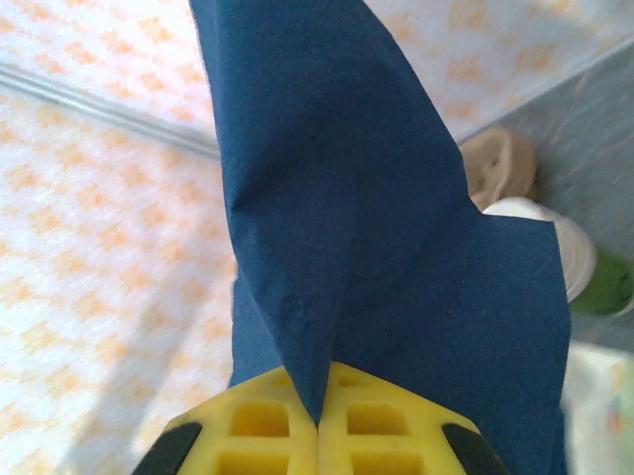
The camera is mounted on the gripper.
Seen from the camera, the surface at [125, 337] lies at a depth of 764 millimetres.
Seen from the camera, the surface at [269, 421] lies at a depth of 71 millimetres.
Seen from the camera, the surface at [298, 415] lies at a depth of 67 millimetres.
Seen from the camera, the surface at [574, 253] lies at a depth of 315 millimetres.
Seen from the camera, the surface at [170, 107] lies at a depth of 802 millimetres.
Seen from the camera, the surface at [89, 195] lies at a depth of 792 millimetres.
